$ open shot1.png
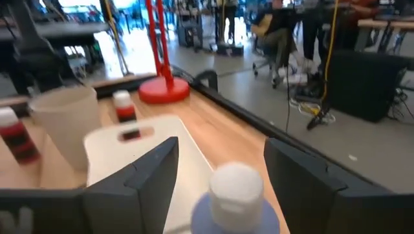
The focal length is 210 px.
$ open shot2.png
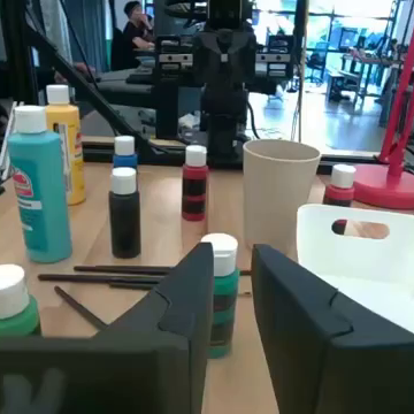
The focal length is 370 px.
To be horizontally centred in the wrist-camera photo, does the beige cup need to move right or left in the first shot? right
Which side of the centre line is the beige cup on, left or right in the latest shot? right
